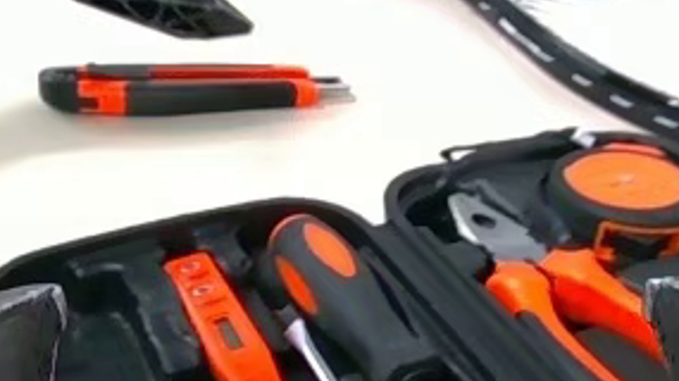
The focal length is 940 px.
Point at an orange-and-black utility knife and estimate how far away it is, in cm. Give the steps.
Location: (191, 86)
Opposite edges: (39, 91), (349, 91)
Span in the image = 349 - 39 = 310 px
Actual span ≈ 15.2 cm
Depth = focal length · actual span / span in the image = 940 · 15.2 / 310 = 46.1 cm
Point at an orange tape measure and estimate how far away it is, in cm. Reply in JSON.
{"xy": [639, 196], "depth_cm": 34.3}
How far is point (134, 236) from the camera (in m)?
0.323
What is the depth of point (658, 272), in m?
0.319
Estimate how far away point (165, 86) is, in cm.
44.8
